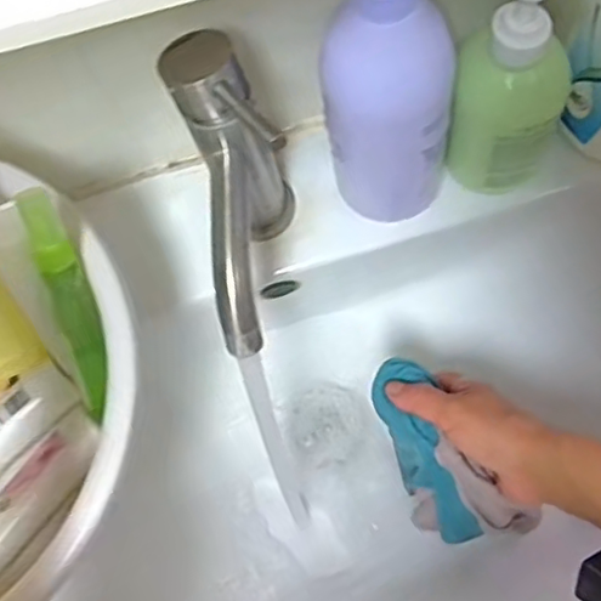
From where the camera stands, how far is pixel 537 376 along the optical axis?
1.942ft

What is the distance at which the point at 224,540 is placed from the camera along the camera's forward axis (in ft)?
2.038

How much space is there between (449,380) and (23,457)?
29.7 cm

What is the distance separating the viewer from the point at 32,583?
0.399m

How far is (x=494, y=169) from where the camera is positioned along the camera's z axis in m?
0.517

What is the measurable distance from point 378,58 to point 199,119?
0.110 metres

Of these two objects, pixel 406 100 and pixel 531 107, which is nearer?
pixel 406 100

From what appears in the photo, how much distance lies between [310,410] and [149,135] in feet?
0.889

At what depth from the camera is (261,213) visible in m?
0.537

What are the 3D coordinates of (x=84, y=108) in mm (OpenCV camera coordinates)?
(-144, -131, 511)

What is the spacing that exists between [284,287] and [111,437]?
0.206m

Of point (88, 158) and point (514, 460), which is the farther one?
point (88, 158)

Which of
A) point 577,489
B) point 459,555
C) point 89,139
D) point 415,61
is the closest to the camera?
point 415,61

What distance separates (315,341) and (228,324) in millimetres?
230

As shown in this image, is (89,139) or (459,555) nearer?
(89,139)

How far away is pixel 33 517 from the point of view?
1.632 ft

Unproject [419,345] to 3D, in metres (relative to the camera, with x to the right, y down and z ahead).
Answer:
(0.109, 0.040, 0.658)

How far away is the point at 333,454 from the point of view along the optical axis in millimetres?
651

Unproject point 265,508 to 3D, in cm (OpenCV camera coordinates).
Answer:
(-2.7, 17.7, 64.2)

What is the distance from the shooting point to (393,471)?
64.6 cm

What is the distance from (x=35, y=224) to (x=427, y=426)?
0.284 meters

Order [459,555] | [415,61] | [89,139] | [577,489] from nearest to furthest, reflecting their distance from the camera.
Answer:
1. [415,61]
2. [577,489]
3. [89,139]
4. [459,555]

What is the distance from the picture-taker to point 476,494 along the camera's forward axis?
0.526m
